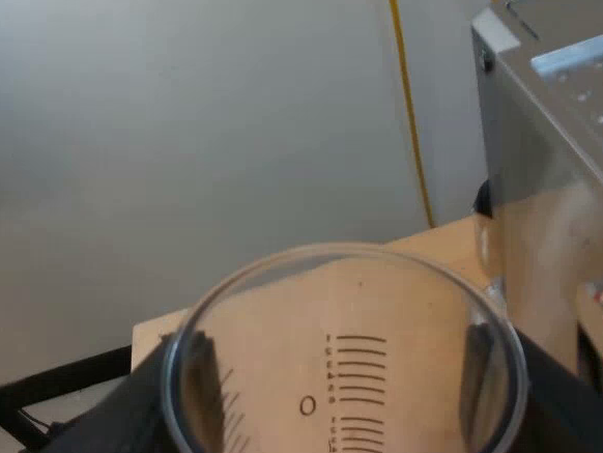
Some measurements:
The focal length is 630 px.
Q1. From where this photo was taken, how far away is the spot at pixel x=137, y=183?
A1. 1.185m

Q2. Give the depth of the spot at pixel x=143, y=97 relative to the camera.
A2. 1.073m

Q3. Estimate the true distance between the spot at pixel x=467, y=328 and the spot at pixel x=453, y=128.
A3. 1.125m

